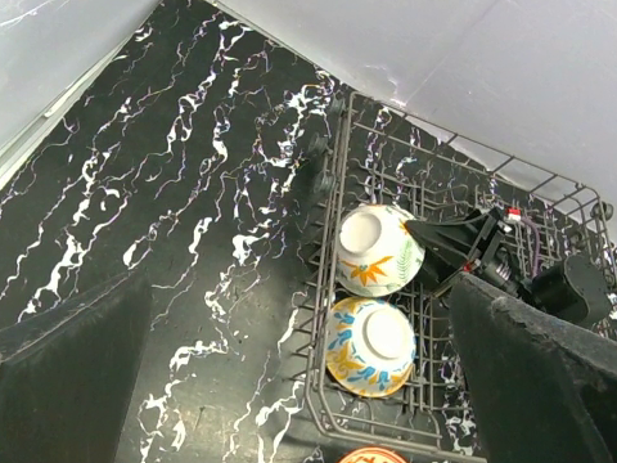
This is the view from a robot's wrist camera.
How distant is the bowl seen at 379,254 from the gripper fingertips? 44.2 centimetres away.
